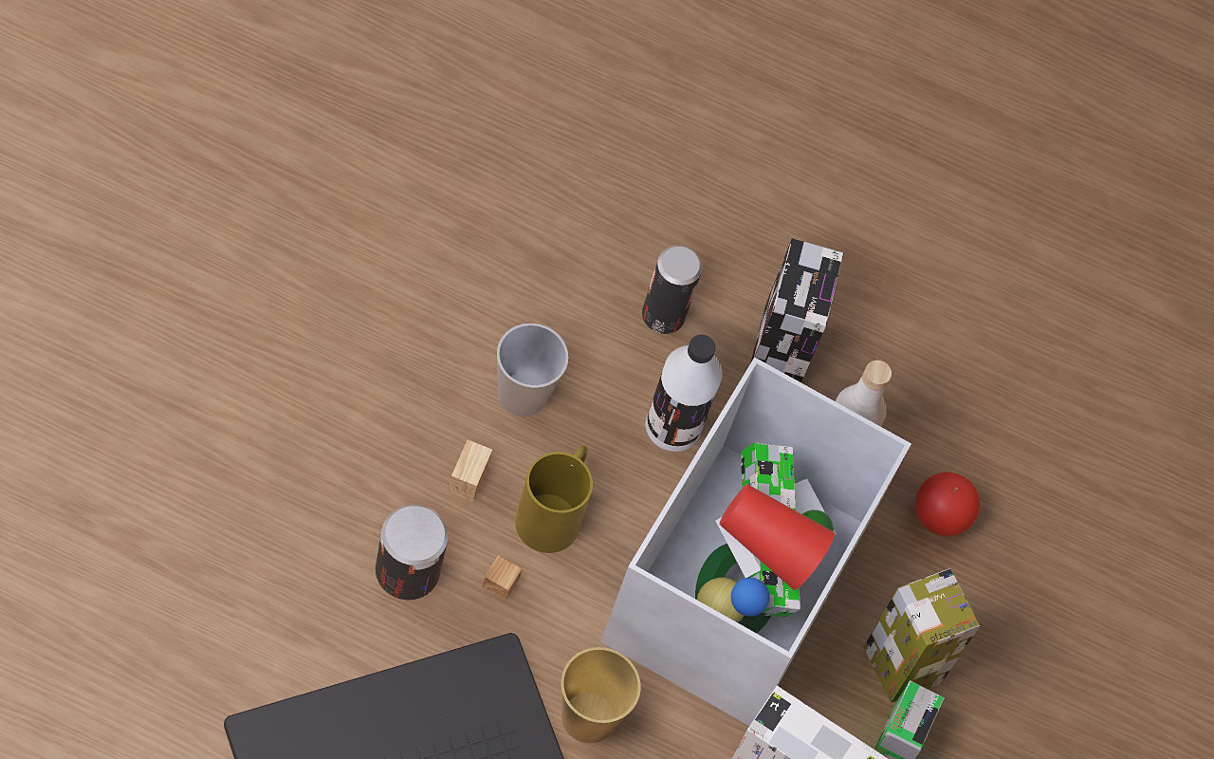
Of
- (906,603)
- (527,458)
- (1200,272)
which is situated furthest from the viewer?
(1200,272)

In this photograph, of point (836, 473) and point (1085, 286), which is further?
point (1085, 286)

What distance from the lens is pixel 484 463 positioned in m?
3.470

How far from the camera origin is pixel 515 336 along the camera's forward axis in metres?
3.501

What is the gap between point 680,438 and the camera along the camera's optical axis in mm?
3530

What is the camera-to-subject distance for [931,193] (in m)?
3.771

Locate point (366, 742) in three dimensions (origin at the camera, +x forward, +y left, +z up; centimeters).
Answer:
(333.6, 26.6, -40.1)

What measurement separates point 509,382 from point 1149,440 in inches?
31.30

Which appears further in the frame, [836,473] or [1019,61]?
[1019,61]

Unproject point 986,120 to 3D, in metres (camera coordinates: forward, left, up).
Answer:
(3.831, -0.483, 0.330)

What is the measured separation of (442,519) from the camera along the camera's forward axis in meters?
3.364

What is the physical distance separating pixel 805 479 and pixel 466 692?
45.9 cm

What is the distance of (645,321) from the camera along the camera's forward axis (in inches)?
142.64

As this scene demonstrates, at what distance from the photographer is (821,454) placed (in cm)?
347.0

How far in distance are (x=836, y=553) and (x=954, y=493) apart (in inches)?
6.06

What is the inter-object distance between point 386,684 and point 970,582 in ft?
2.303

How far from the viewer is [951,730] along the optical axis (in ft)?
11.325
